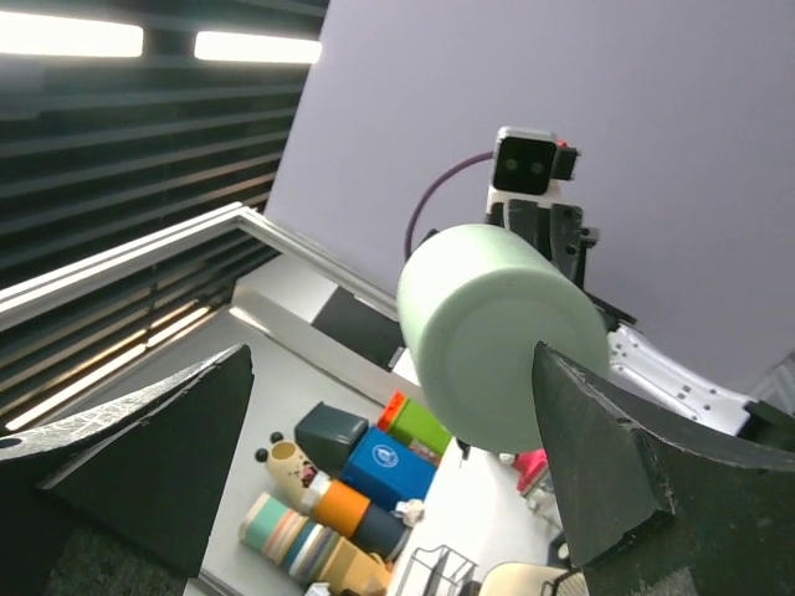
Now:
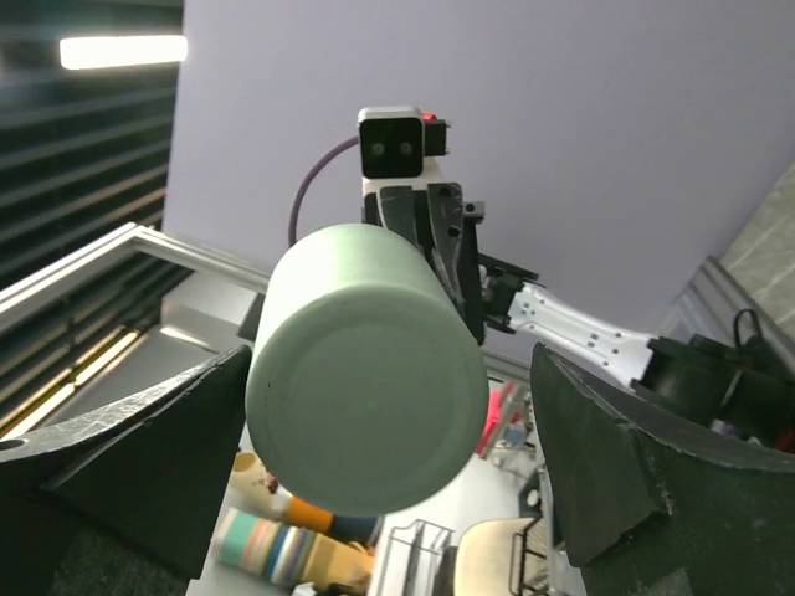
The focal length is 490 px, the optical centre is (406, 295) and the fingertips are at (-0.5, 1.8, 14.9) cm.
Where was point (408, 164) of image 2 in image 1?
[536, 182]
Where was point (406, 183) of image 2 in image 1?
[532, 199]
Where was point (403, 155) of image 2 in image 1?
[532, 174]
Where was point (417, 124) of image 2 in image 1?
[552, 148]
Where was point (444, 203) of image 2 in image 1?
[565, 223]
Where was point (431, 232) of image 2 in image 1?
[550, 247]
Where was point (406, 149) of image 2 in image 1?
[537, 169]
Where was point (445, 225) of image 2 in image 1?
[564, 243]
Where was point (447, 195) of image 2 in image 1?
[569, 217]
